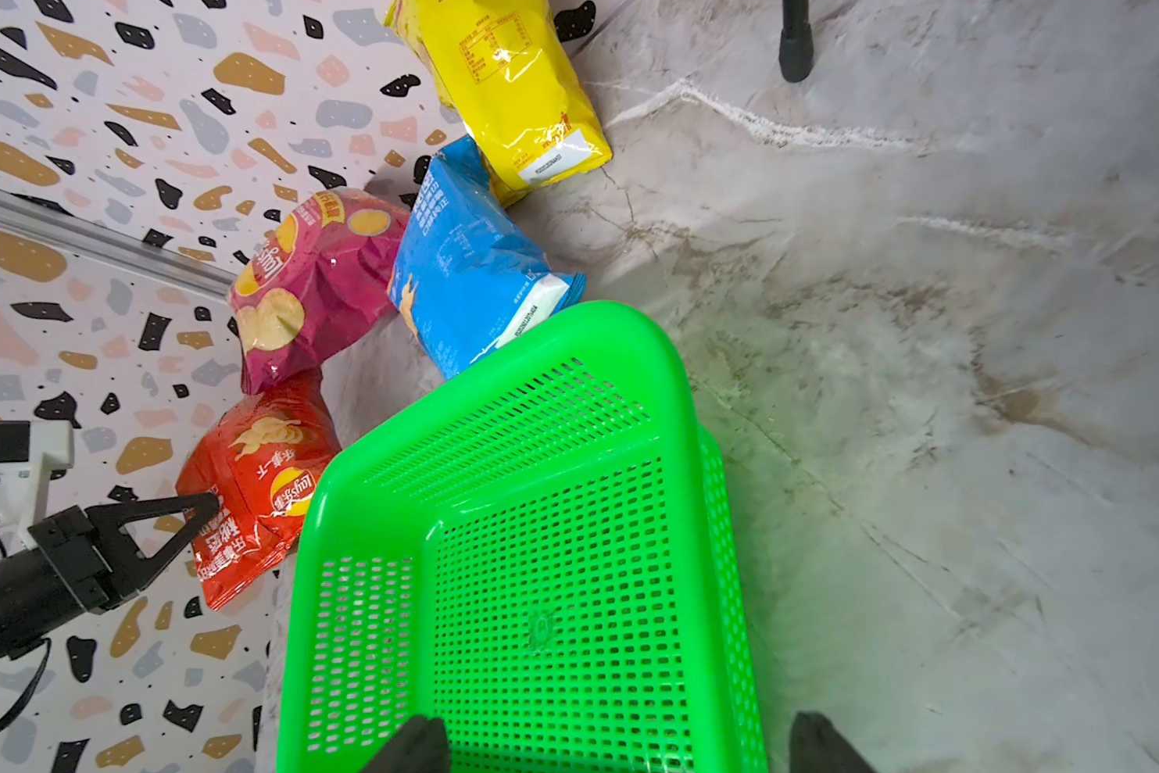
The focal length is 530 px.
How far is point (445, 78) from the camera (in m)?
0.41
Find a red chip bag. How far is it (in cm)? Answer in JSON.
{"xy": [260, 458], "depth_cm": 44.2}
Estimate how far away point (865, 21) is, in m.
0.28
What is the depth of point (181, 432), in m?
0.73
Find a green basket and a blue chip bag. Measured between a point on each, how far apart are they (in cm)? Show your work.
Green basket: at (516, 578), depth ≈ 38.6 cm
Blue chip bag: at (474, 285), depth ≈ 37.2 cm
Gap across the image ≈ 19.8 cm
Depth gap = 38.6 − 37.2 = 1.4 cm
Straight-line distance = √(gap across the image² + depth gap²) = √(19.8² + 1.4²) = 19.8 cm
